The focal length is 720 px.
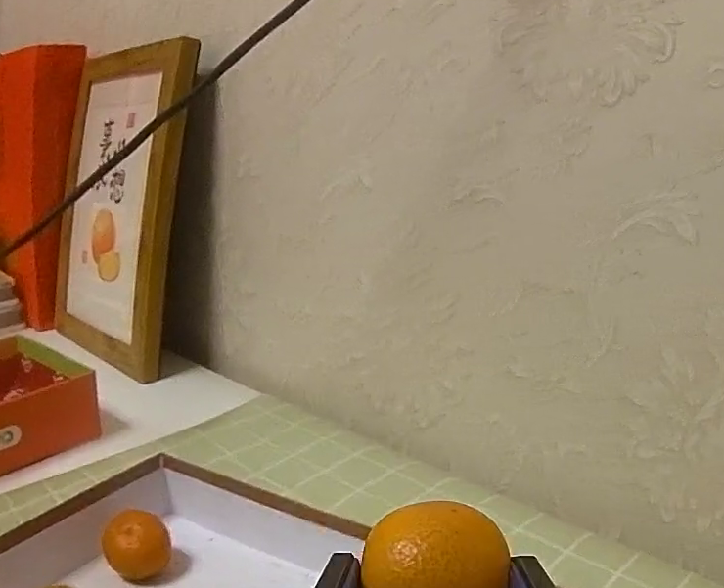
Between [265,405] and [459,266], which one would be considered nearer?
[459,266]

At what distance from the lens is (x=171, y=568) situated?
0.424 m

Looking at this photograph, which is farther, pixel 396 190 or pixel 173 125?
pixel 173 125

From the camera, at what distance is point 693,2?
39.2cm

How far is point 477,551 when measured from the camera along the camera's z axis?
0.132 m

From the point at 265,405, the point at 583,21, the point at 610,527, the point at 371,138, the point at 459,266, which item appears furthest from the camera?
the point at 265,405

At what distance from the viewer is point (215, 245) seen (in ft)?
2.527

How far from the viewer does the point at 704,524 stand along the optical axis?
16.92 inches

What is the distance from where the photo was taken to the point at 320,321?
0.668 metres

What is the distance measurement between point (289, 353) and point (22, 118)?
51.0 cm

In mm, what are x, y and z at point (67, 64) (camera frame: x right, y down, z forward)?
(-382, -306, 866)

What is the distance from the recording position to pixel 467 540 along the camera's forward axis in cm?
13.3

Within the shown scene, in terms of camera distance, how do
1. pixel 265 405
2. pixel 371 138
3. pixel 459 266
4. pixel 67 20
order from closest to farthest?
pixel 459 266
pixel 371 138
pixel 265 405
pixel 67 20

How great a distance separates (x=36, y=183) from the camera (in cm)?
87.5

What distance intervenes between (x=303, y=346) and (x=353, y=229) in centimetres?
13.2

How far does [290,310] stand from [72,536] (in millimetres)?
330

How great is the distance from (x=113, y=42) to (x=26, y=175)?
0.203m

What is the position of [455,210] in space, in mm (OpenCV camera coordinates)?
(69, -63, 544)

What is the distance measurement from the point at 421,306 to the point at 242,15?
0.354 m

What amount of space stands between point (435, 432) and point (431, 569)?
0.467 meters

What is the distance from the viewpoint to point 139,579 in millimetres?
410

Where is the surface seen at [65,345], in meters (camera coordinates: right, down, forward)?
(-0.371, 0.055, 0.859)

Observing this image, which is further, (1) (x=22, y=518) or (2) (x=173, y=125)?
(2) (x=173, y=125)
